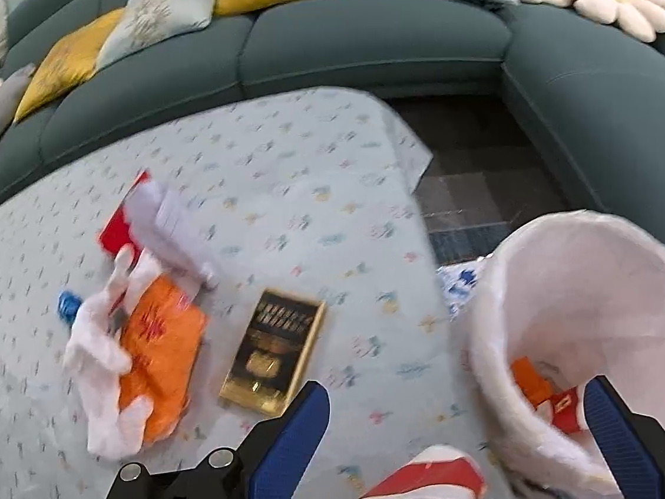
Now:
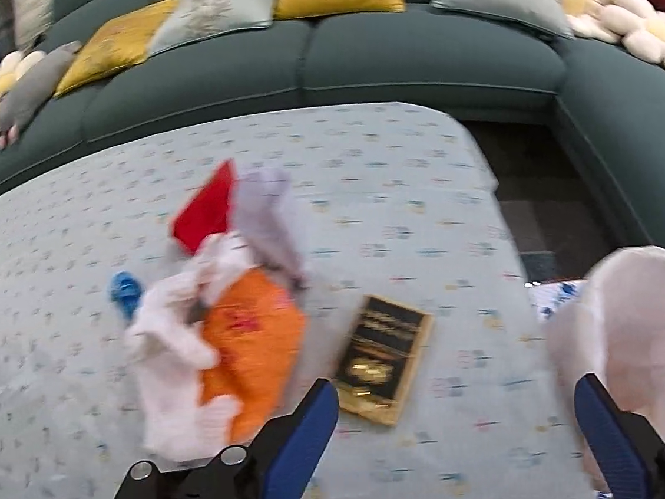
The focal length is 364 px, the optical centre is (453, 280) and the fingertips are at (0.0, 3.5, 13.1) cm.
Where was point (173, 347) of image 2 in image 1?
[96, 357]
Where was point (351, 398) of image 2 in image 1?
[250, 394]
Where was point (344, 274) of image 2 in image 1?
[247, 271]
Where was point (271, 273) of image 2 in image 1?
[178, 278]
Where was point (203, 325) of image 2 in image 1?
[120, 334]
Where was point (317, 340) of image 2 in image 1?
[221, 337]
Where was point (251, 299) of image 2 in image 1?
[158, 305]
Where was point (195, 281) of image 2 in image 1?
[108, 294]
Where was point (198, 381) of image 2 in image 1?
[118, 386]
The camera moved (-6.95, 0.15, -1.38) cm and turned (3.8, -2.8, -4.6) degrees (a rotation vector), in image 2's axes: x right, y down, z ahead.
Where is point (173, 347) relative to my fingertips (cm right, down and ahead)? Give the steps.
In image 1: (96, 357)
Lens distortion: too large to triangulate
Estimated depth: about 17.9 cm
Right of the camera: about -17.9 cm
Down from the camera: about 4.3 cm
Offset = (right, down, depth) - fingertips = (-17.9, 4.3, 17.9) - (0.0, 3.5, 13.1) = (-17.9, 0.8, 4.8) cm
Between the fingers? no
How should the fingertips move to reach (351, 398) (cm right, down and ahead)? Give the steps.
In image 1: (250, 394)
Lens distortion: too large to triangulate
Estimated depth: about 23.0 cm
Right of the camera: about -6.9 cm
Down from the camera: about 7.9 cm
Offset = (right, down, depth) - fingertips = (-6.9, 7.9, 23.0) - (0.0, 3.5, 13.1) = (-6.9, 4.4, 9.9) cm
Between the fingers? no
